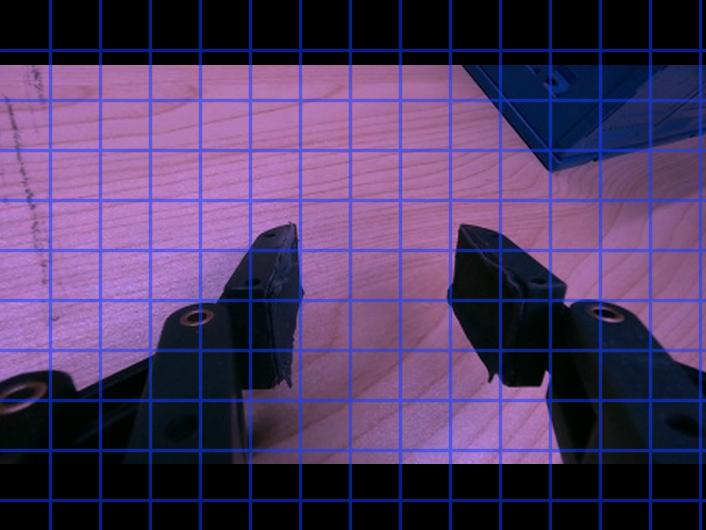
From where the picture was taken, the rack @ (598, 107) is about 0.17 metres away.
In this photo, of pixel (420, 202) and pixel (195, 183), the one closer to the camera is pixel (195, 183).
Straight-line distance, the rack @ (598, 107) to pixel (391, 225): 0.12 metres.
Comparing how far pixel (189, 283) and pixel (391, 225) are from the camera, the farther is pixel (391, 225).
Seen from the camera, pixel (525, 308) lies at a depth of 0.07 metres.
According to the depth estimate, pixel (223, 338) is 0.06 metres from the camera.
